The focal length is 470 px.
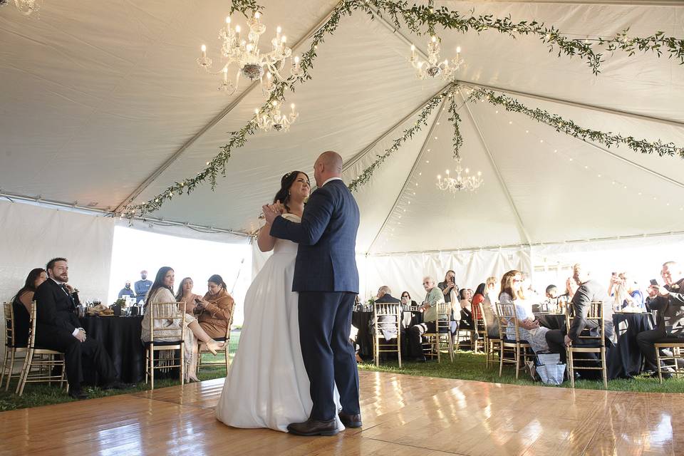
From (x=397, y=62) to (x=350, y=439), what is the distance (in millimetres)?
5007

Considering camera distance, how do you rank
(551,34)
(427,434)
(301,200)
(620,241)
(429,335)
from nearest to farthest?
(427,434)
(301,200)
(551,34)
(429,335)
(620,241)

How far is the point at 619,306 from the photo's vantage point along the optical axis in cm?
924

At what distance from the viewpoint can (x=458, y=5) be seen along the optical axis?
4.64 metres

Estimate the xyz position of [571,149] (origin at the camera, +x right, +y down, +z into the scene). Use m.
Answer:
(3.93, -1.34, 8.05)

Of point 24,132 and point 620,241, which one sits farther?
point 620,241

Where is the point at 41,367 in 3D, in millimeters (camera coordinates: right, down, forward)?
(-3993, 1852, 6242)

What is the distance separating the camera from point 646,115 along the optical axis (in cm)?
597

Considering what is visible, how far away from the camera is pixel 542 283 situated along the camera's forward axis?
12.1 meters

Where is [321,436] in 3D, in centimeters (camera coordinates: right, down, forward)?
(-10, 102, 230)

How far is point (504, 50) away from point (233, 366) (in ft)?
15.3

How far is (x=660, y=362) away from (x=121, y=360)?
22.0 feet

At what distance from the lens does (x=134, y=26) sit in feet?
14.3

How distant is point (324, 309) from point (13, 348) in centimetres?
459

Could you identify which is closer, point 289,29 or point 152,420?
point 152,420

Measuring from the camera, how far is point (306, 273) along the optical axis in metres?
2.42

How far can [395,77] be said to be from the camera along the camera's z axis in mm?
6457

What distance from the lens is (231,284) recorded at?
11.0 meters

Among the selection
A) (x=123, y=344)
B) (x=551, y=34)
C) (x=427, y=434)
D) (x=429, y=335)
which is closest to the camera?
(x=427, y=434)

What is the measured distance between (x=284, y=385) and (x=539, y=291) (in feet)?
37.0

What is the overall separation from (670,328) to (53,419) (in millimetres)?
6263

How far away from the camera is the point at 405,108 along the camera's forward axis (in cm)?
764

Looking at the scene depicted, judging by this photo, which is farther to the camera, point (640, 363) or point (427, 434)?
point (640, 363)
